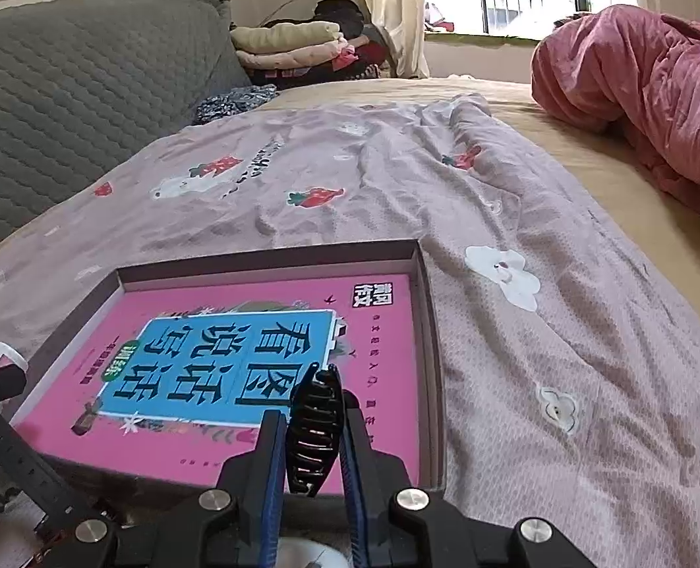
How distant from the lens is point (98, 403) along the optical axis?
246mm

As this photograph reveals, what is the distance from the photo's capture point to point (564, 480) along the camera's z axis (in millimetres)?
176

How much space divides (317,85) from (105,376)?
166.6cm

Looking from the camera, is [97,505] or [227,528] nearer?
[227,528]

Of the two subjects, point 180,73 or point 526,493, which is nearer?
point 526,493

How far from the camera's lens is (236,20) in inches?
79.94

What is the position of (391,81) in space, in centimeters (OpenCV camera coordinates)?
(18.6, -84.0, 152.6)

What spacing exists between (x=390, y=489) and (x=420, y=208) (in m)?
0.399

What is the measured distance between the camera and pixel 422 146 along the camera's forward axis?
2.165 ft

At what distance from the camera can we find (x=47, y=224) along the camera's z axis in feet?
1.921

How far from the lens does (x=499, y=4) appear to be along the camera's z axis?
266.8 cm

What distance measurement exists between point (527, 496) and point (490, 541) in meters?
0.126

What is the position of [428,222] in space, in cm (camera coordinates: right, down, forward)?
(8.2, -6.4, 41.3)

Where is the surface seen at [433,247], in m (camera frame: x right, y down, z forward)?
(0.077, -0.035, 0.369)

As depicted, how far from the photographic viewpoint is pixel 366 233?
1.413 ft

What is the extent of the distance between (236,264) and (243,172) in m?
0.340

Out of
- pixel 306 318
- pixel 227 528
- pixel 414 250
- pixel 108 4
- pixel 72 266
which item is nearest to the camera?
pixel 227 528

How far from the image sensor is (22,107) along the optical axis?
24.89 inches

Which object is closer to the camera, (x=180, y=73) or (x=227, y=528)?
(x=227, y=528)

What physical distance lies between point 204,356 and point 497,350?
0.208 m

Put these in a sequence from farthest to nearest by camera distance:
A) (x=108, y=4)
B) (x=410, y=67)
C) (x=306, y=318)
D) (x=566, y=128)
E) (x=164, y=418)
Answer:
1. (x=410, y=67)
2. (x=108, y=4)
3. (x=566, y=128)
4. (x=306, y=318)
5. (x=164, y=418)

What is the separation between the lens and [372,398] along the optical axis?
230mm

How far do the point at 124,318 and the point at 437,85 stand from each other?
1.416 metres
